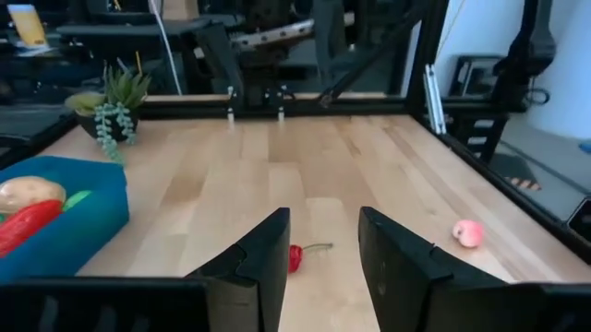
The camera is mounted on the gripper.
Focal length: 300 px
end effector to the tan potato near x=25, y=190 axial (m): 0.16
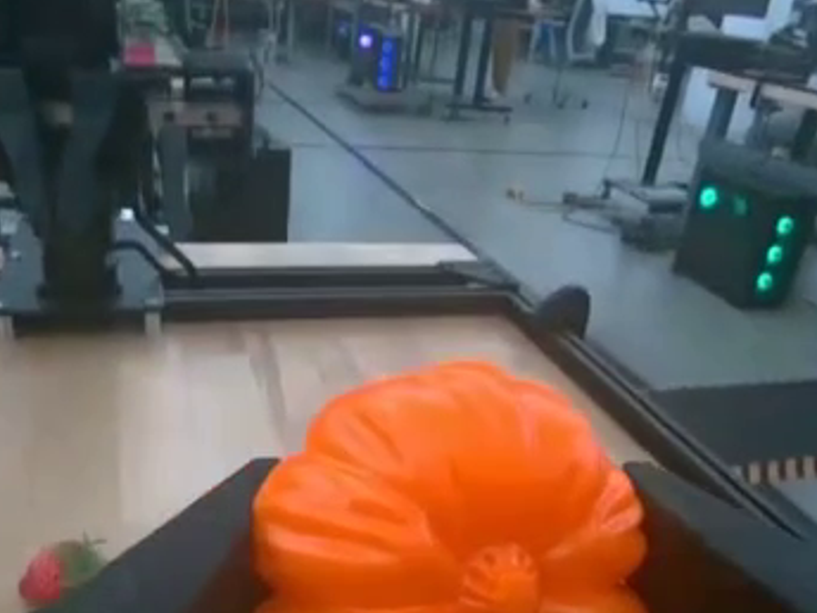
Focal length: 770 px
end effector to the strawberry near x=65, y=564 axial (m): 0.19
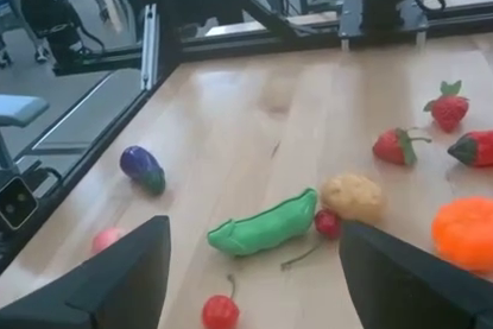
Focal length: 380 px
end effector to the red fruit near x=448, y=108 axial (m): 0.29
